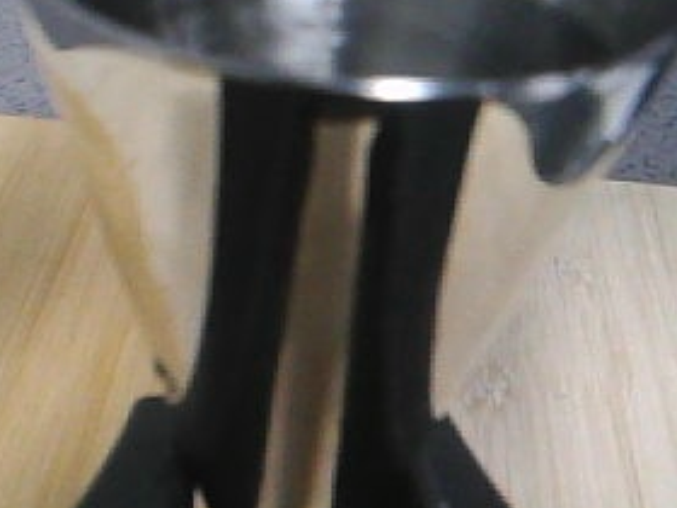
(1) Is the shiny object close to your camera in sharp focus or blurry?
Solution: The shiny object close to the camera is blurry.
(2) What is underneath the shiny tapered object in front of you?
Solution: A light wooden surface is underneath the shiny tapered object.
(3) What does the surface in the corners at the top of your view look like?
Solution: Speckled and grey
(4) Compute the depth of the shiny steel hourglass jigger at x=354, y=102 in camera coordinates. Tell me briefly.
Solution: Roughly 5.9 centimeters from the viewpoint.
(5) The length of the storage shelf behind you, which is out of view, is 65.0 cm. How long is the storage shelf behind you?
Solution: 65.0 cm
